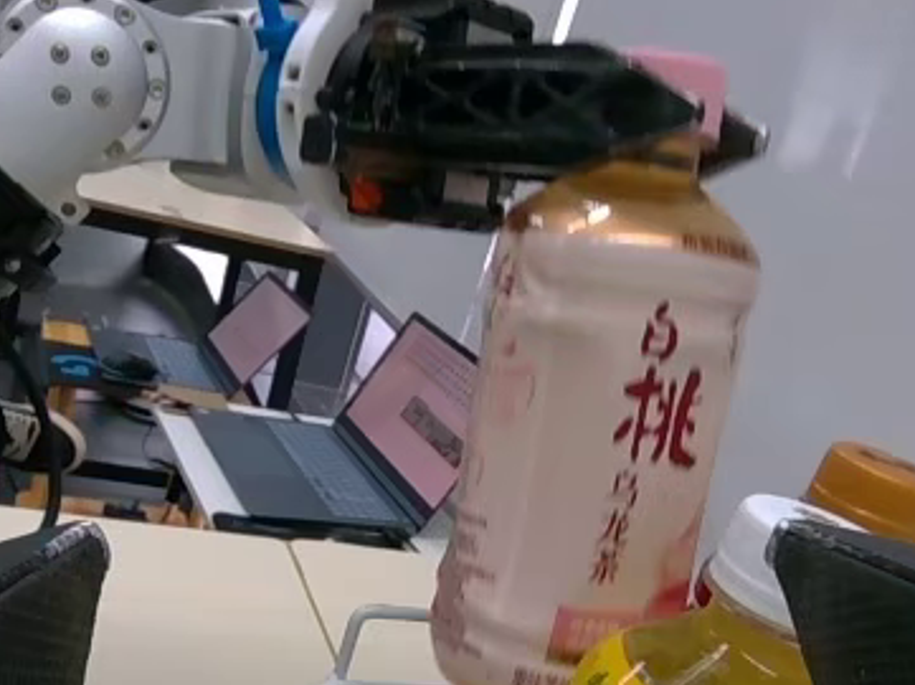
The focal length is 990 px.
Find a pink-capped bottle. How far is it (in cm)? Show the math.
Location: (622, 280)
Endpoints: (482, 364), (727, 405)
Apparent size = sqrt((727 - 482)^2 + (405 - 364)^2) = 248 px
Actual size: about 5.6 cm
Depth = focal length * actual size / apparent size = 990 * 5.6 / 248 = 22.4 cm
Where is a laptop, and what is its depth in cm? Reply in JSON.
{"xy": [378, 470], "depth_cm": 124.7}
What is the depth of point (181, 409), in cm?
131.2
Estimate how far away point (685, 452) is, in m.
0.22
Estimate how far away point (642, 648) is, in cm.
19.7
